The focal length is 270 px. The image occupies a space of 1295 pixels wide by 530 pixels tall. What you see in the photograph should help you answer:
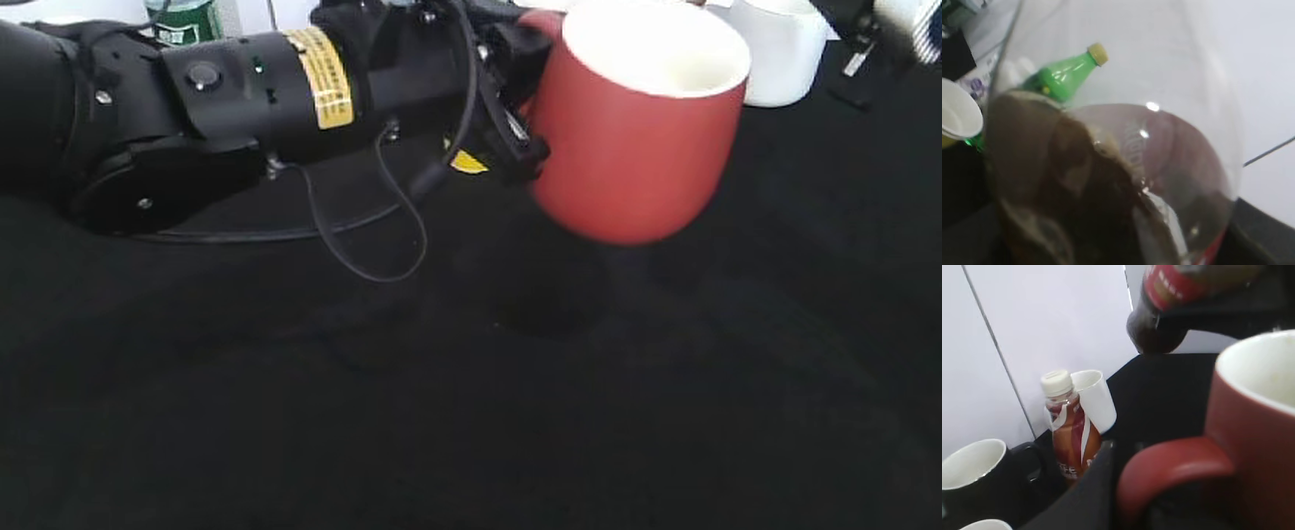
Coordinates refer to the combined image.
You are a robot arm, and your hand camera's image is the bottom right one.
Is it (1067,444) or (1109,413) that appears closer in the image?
(1067,444)

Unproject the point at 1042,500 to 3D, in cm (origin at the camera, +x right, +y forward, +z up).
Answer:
(-9.3, 33.3, -13.7)

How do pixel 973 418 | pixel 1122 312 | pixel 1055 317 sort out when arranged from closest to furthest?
pixel 973 418 < pixel 1055 317 < pixel 1122 312

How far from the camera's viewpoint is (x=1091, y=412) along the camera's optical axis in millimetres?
418

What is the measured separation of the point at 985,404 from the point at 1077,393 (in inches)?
7.09

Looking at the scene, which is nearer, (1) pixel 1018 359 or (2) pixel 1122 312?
(1) pixel 1018 359

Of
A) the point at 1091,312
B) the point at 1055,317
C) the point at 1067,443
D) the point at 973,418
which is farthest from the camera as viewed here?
the point at 1091,312

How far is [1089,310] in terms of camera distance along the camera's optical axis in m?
0.566

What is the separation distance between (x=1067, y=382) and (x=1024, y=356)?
0.656ft

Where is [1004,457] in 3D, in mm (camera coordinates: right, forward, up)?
(-126, 300, -76)

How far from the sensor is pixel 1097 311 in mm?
585

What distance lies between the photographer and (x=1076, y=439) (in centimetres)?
28.9

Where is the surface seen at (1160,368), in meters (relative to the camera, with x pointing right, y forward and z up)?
(0.094, 0.613, 0.044)

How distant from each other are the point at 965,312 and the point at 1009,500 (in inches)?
9.79

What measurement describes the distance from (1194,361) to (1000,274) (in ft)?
1.350

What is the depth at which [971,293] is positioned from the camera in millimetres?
371

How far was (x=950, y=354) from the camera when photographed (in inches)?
13.85

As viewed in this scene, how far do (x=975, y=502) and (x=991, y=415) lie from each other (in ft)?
0.510

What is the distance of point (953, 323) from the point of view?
35.4 cm

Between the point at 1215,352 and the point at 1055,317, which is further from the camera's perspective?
the point at 1215,352

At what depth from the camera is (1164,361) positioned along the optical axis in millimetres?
643

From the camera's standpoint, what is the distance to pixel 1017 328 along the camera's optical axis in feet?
1.408

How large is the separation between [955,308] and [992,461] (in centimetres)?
20.2
